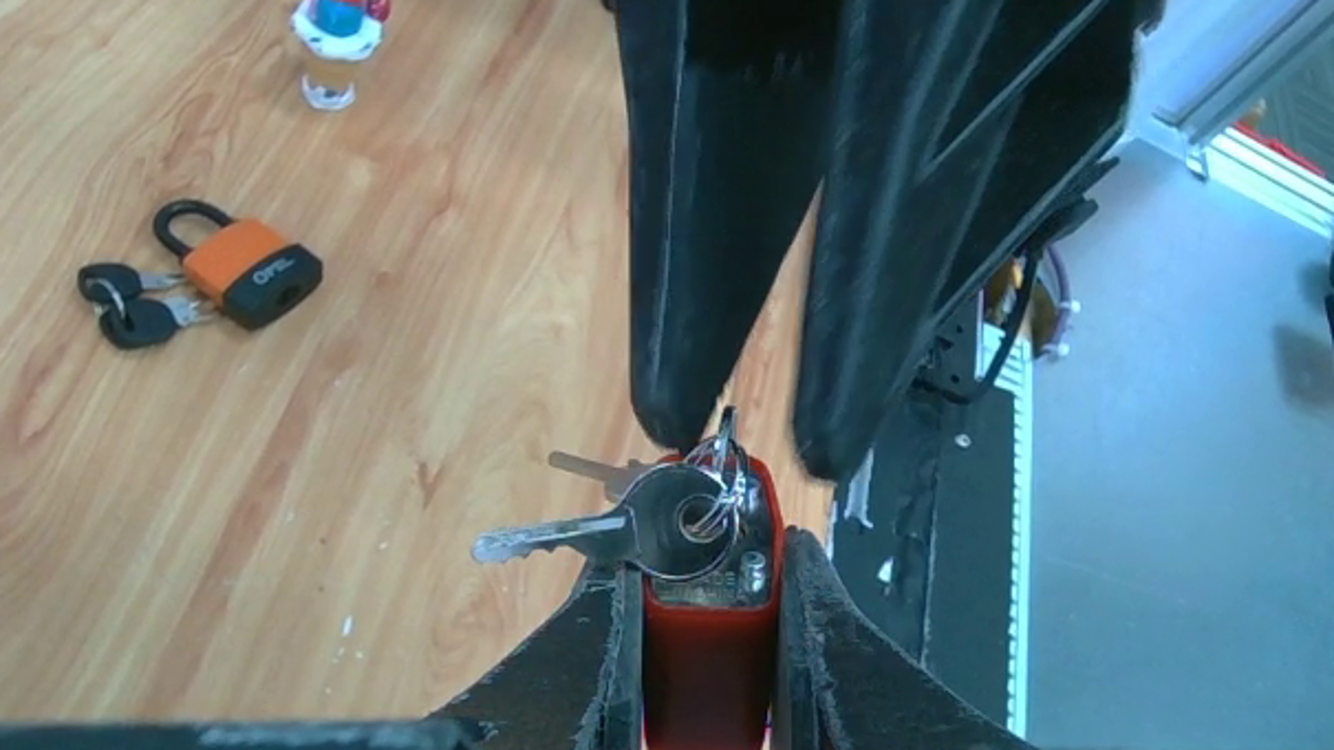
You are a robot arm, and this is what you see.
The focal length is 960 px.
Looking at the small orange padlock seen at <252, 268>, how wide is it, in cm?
4.3 centimetres
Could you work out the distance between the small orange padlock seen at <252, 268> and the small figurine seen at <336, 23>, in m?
0.132 metres
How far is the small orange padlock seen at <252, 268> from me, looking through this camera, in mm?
429 millimetres
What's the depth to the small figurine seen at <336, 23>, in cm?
46.3 centimetres
